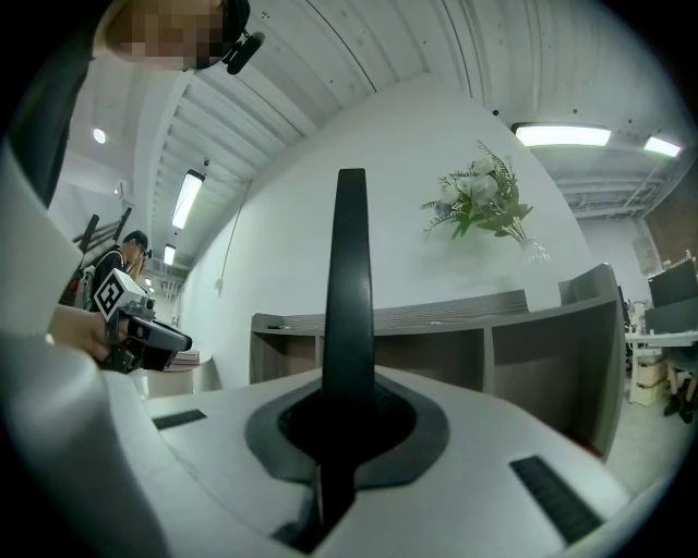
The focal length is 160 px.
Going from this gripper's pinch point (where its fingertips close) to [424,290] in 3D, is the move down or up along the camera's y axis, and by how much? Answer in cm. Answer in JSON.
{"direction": "up", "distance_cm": 2.9}

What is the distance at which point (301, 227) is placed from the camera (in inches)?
28.54

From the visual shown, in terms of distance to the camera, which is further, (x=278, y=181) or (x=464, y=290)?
(x=278, y=181)

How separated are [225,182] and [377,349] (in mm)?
2443

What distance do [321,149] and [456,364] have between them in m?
1.268

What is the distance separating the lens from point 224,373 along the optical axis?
838 millimetres

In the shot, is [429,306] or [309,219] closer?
[429,306]

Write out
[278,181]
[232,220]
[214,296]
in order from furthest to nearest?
[232,220] → [214,296] → [278,181]

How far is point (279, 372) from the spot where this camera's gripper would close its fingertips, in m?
0.587

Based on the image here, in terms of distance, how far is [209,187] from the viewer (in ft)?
5.141

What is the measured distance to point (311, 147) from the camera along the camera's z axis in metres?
1.005

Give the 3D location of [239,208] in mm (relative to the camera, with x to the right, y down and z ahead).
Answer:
(-1242, -800, 1542)

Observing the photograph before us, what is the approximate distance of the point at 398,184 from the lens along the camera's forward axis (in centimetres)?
49.6

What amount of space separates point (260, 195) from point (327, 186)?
93.5 cm

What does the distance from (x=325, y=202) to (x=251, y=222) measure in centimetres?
83.6

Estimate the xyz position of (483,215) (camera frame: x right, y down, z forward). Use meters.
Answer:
(0.244, -0.120, 0.243)

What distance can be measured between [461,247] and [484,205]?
13.4 cm

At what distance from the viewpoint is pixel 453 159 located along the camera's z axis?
41.0 cm

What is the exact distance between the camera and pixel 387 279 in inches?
16.98

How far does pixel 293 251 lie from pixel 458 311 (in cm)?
65.0

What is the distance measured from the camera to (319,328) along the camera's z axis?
1.596ft

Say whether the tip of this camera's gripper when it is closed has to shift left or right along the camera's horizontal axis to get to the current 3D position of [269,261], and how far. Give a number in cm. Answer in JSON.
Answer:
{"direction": "left", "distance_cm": 41.3}

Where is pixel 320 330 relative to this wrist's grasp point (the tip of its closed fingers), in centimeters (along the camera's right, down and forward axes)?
(-5.9, 5.4, 23.2)

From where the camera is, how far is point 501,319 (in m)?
0.179

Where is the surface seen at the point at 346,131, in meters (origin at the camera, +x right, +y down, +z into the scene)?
(-0.030, -0.934, 0.821)

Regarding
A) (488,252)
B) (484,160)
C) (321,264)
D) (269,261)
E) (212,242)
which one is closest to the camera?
(484,160)

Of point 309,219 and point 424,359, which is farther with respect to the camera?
point 309,219
